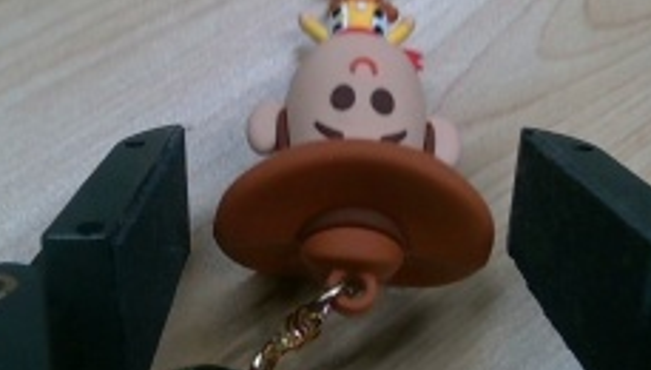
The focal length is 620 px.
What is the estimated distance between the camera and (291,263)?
0.312 ft

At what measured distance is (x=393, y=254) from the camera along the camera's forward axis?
0.083 meters

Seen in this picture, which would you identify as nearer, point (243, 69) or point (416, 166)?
point (416, 166)

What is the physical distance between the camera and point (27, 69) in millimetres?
118

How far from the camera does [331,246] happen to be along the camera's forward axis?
0.084m

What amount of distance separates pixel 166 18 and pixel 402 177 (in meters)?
0.074

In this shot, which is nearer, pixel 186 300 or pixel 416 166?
pixel 416 166

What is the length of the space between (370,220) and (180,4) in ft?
0.230

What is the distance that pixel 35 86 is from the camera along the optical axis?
0.117m

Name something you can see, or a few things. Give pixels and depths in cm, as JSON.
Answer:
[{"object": "cartoon figure keychain", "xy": [351, 166], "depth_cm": 7.9}]

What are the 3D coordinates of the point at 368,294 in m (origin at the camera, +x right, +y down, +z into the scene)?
(0.006, 0.014, 0.084)

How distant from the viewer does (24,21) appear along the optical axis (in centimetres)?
12.2

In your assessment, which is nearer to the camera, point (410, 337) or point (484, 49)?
point (410, 337)

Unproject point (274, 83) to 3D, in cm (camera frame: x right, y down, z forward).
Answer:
(-1.0, -2.0, 12.3)

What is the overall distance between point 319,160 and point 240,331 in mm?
43

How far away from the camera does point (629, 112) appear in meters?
0.129

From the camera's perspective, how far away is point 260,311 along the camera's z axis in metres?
0.108

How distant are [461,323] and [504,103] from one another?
4.5cm
